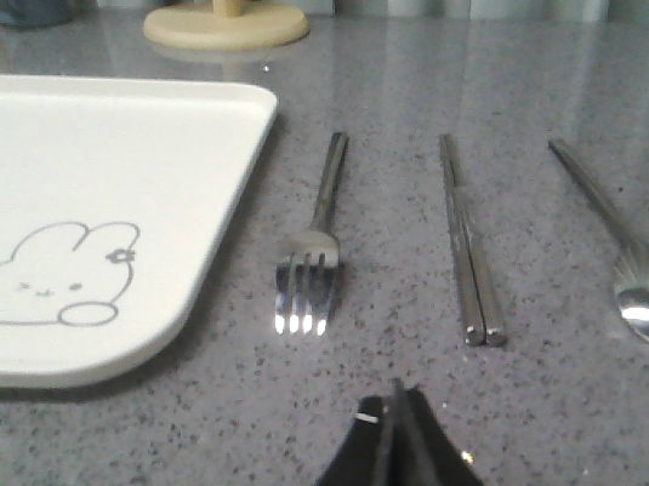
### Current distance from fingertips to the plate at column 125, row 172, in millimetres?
255 mm

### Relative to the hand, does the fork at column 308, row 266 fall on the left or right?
Left

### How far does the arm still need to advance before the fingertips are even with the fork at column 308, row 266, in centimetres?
12 cm

